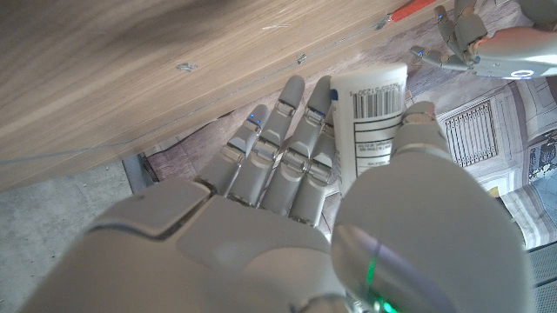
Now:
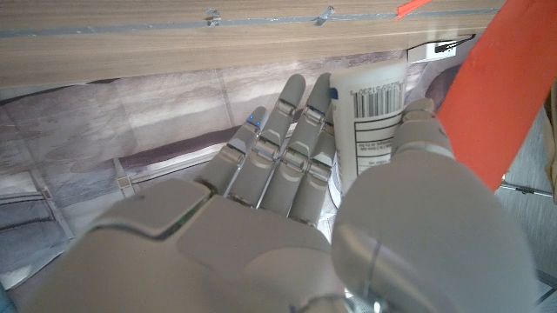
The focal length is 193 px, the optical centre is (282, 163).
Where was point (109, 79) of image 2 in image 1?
[228, 112]
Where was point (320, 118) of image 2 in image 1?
moved
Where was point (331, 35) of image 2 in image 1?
[391, 25]
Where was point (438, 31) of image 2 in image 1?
out of view
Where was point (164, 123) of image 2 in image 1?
hidden
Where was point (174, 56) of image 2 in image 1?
[270, 86]
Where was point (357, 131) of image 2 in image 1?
moved
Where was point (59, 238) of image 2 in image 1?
hidden
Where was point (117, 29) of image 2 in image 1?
[248, 85]
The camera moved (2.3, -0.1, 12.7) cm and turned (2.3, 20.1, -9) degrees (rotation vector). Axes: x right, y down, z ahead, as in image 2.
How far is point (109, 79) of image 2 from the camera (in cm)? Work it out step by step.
Same point in image 1: (228, 112)
Lens distortion: small, but non-square pixels can throw off triangulation
Depth ≈ 45.0 cm
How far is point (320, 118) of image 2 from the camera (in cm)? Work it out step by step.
Same point in image 1: it moved, so can't triangulate
Depth ≈ 12.0 cm
